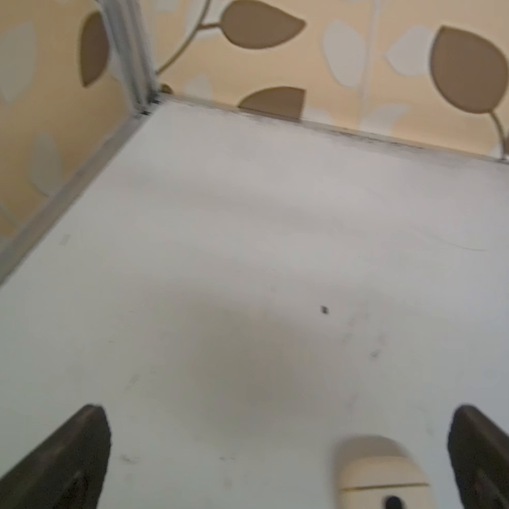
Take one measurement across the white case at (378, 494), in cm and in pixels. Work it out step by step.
Actual size ≈ 5.5 cm
Edges: (335, 495), (432, 493)
Size in pixels = sqrt((432 - 335)^2 + (495 - 493)^2) = 97 px
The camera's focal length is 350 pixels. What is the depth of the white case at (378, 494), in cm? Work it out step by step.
Depth = focal length * actual size / size in pixels = 350 * 5.5 / 97 = 19.8 cm
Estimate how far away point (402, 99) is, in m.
0.443
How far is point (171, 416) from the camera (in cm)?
23.7
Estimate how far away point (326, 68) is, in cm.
44.2
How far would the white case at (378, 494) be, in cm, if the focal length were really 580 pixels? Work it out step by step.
Depth = focal length * actual size / size in pixels = 580 * 5.5 / 97 = 32.9 cm
